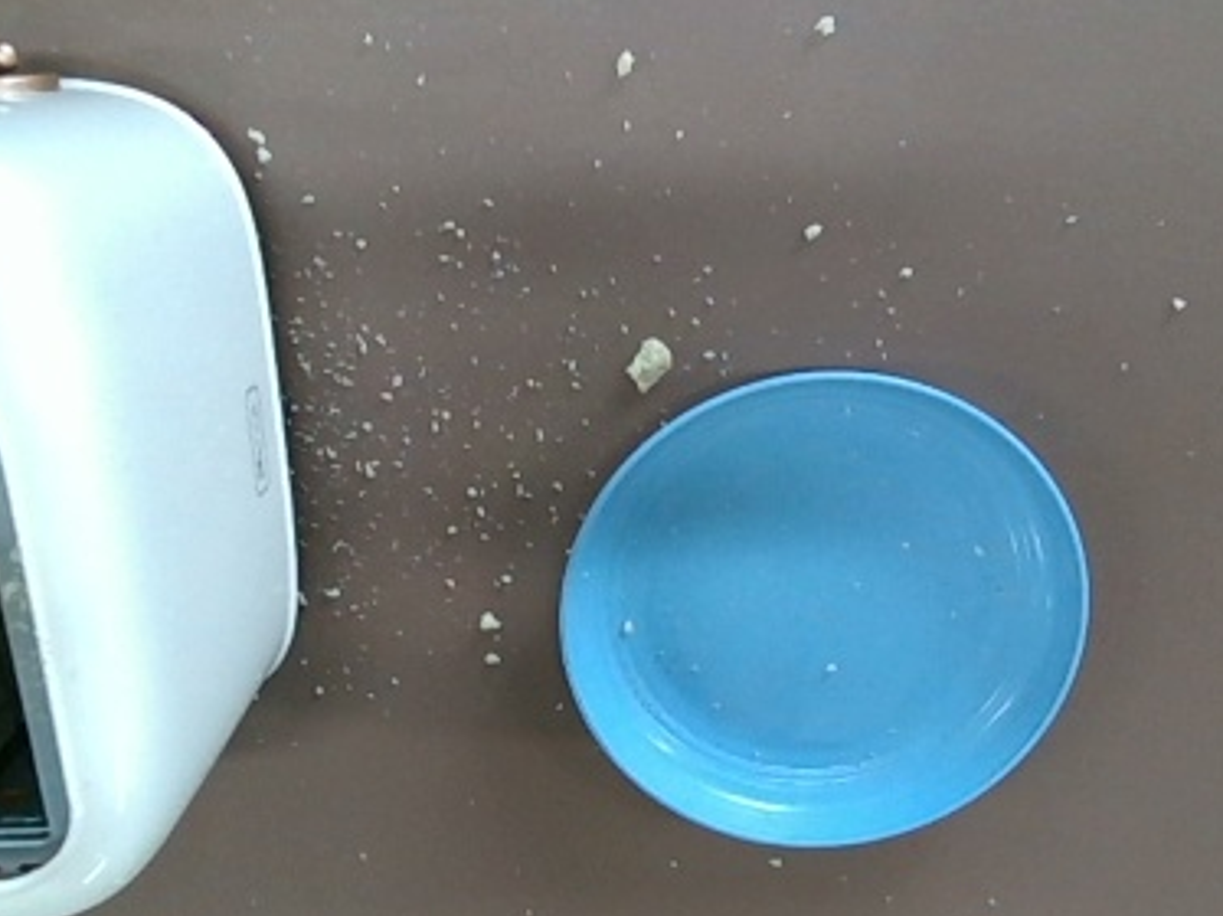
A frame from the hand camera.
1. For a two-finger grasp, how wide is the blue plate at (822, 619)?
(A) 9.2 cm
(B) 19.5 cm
B
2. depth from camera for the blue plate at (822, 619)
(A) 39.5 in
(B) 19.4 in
B
